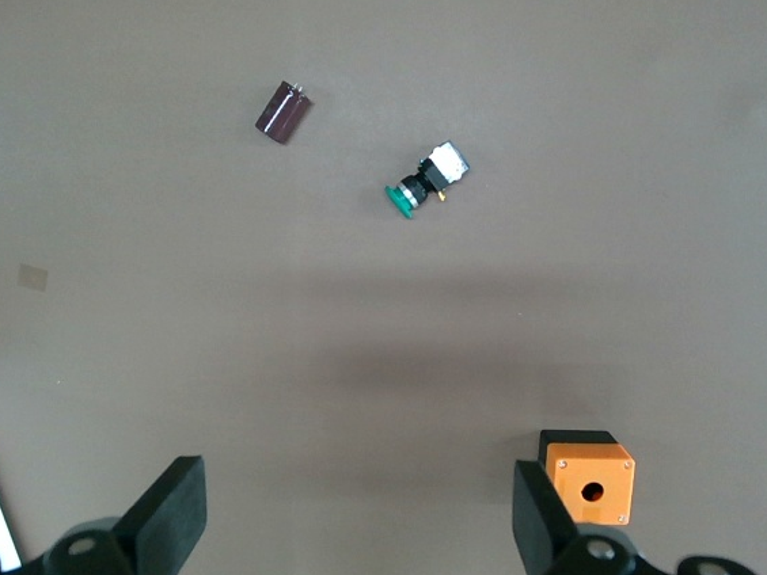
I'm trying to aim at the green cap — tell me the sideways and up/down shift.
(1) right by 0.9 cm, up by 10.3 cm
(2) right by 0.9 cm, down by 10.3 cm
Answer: 1
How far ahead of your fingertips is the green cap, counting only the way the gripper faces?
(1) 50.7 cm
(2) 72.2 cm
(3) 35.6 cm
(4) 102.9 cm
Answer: 3
